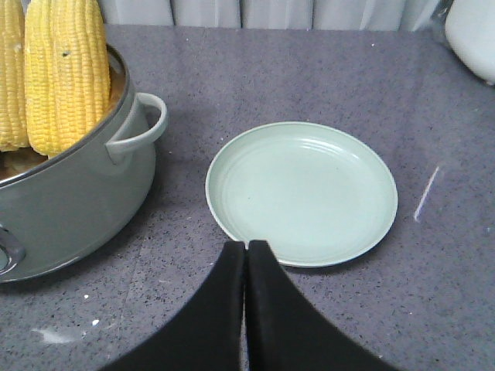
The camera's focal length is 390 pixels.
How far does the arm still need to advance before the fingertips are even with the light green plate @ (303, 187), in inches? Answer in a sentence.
To be level with the light green plate @ (303, 187), the gripper must still advance 11 in.
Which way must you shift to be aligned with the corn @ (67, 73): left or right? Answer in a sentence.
In the photo, the corn @ (67, 73) is found to the left of the gripper.
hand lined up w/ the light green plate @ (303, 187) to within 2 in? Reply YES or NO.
NO
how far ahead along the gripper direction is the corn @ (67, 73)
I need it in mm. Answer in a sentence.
Ignoring sideways offset, the corn @ (67, 73) is ahead of the fingertips along the tool axis by 241 mm.
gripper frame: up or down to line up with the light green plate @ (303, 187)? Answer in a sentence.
In the gripper's frame, pointing straight at the light green plate @ (303, 187) requires the gripper to move down.
